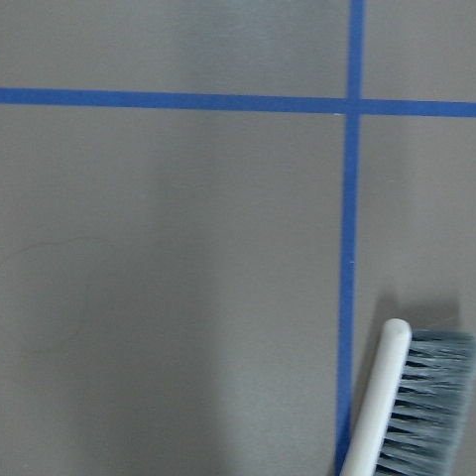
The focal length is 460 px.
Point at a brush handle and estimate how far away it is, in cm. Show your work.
Location: (371, 426)
Edge pixels: (364, 395), (392, 404)
Apparent span = √((392 - 364)² + (404 - 395)²) = 29 px
Actual span ≈ 1.8 cm
Depth = focal length · actual span / apparent span = 460 · 1.8 / 29 = 28.6 cm
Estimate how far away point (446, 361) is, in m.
0.303
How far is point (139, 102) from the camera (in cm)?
29.2
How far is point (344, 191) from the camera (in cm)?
30.1
